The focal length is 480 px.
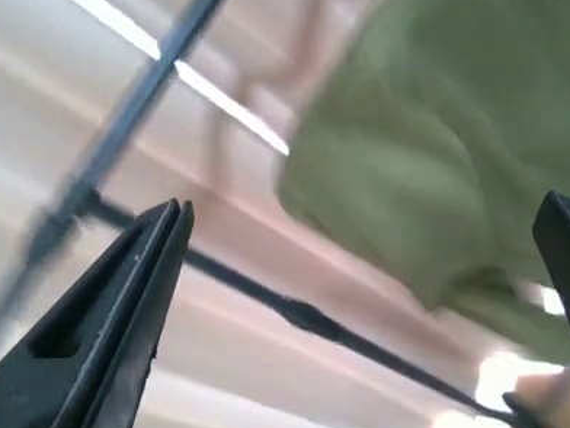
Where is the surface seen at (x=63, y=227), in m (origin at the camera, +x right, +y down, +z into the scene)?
(-0.197, 0.013, 0.444)

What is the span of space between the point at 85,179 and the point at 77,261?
231 mm

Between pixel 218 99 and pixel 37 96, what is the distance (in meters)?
0.207

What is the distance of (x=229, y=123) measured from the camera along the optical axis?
0.636 meters

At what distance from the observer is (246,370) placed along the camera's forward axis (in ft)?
2.642

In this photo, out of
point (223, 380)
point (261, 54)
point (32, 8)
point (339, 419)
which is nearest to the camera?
point (32, 8)

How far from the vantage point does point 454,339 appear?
1061mm

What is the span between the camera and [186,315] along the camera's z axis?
0.739 meters

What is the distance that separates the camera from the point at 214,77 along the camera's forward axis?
2.000 ft

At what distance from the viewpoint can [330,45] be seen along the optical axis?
683 millimetres

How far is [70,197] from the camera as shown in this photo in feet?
1.445

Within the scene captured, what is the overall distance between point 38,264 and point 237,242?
326 millimetres

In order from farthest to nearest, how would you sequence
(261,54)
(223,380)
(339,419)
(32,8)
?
(339,419), (223,380), (261,54), (32,8)

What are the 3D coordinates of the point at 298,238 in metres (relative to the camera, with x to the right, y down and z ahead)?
(0.025, 0.040, 0.811)

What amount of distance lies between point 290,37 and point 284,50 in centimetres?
2.2

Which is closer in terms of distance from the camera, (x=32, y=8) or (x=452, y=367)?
(x=32, y=8)

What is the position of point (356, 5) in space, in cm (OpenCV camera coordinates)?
(10.2, -29.2, 67.1)

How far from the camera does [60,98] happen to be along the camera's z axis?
594 mm

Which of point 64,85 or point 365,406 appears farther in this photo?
point 365,406

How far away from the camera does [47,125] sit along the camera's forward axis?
0.587 meters

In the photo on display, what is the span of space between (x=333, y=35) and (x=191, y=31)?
0.298 m

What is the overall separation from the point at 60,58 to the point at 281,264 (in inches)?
16.53
